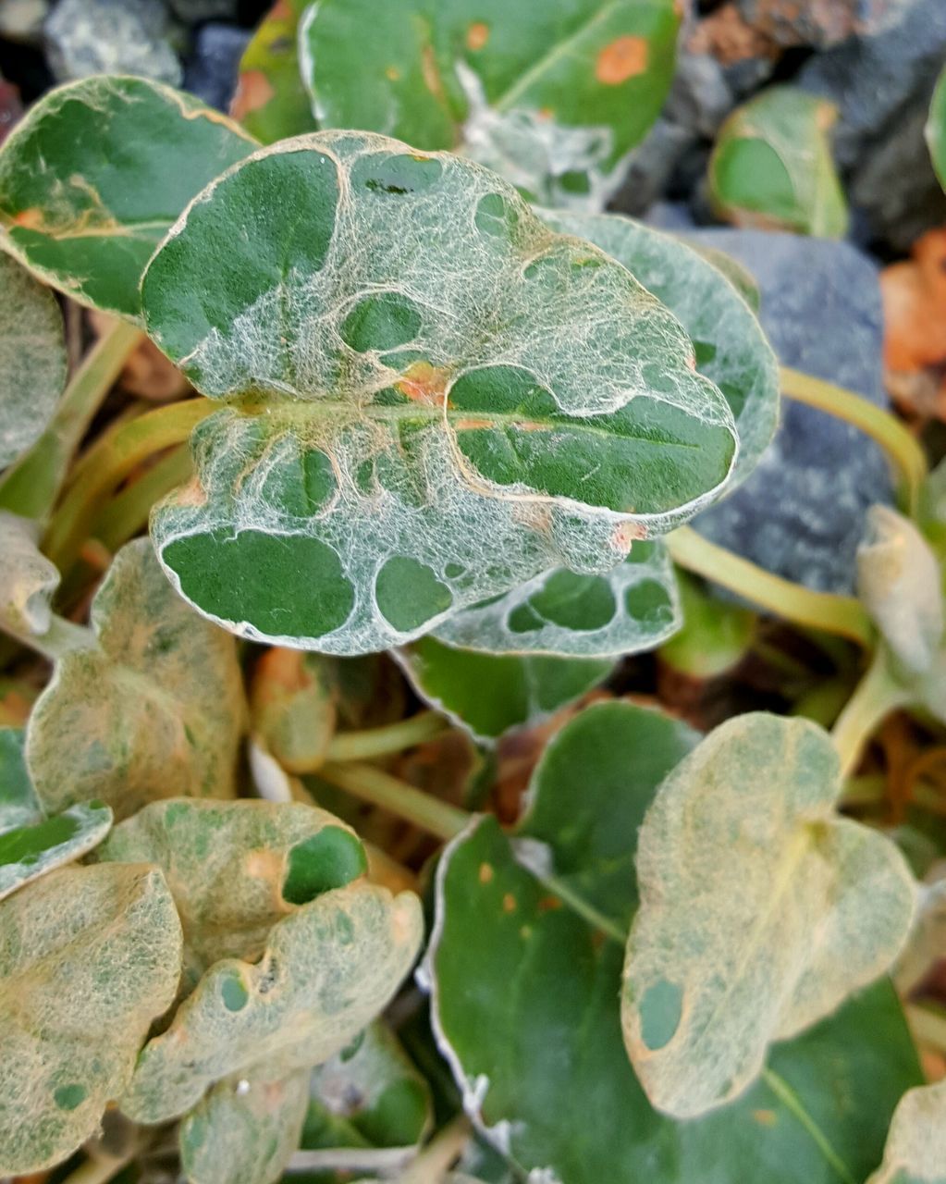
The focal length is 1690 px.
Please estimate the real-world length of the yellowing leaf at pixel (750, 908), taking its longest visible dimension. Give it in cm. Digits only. 5.0
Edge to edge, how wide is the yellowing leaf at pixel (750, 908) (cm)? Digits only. 3.2
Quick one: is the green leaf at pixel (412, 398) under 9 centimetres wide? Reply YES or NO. YES.
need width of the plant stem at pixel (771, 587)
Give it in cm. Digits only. 0.5
